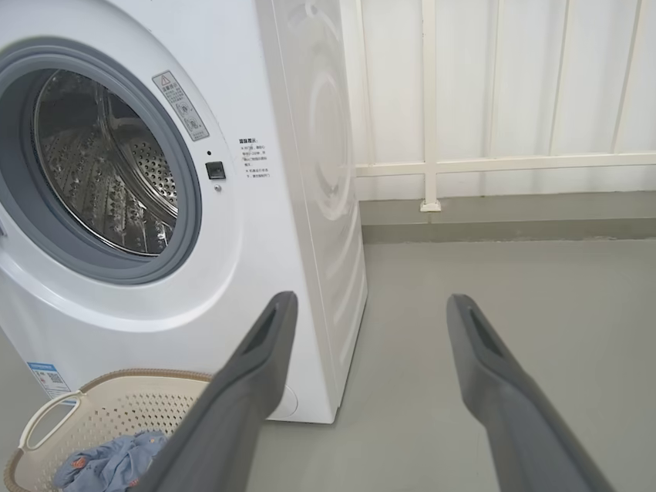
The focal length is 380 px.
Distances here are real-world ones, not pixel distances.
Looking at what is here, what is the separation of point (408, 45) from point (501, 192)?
59.6cm

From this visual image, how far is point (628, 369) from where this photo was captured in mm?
643

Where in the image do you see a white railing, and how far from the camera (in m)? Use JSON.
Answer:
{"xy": [560, 162], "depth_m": 1.096}

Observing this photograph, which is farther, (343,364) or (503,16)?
(503,16)

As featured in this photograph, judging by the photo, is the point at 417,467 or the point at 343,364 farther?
the point at 343,364

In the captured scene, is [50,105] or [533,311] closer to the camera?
[50,105]

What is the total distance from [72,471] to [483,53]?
1.318 m

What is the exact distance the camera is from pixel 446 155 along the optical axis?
1239 mm

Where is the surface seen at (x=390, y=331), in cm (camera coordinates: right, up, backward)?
(13.9, -19.3, -84.8)

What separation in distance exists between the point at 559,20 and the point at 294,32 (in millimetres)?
930

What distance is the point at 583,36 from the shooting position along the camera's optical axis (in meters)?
0.974

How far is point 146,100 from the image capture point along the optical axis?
44.8cm

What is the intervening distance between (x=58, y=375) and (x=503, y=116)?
4.207ft

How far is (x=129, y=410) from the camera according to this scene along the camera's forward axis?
664mm

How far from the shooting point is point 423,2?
1.011 m

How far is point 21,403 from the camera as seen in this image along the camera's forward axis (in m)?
0.816

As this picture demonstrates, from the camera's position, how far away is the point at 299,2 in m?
0.466

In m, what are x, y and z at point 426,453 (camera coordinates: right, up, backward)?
(0.150, -0.317, -0.572)
